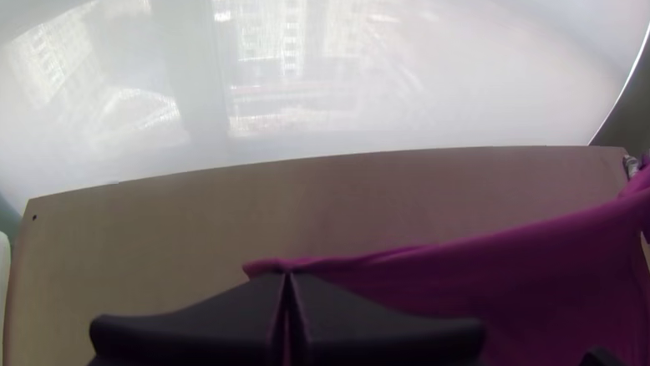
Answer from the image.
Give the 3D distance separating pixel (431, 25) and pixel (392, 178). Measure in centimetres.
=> I'd say 30.9cm.
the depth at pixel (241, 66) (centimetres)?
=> About 38.1cm from the camera.
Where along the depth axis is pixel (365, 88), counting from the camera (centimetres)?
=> 46.2cm or so.
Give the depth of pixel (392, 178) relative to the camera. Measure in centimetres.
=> Estimated at 25.1cm.
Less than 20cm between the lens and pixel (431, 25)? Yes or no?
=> no
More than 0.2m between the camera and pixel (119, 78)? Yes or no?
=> yes
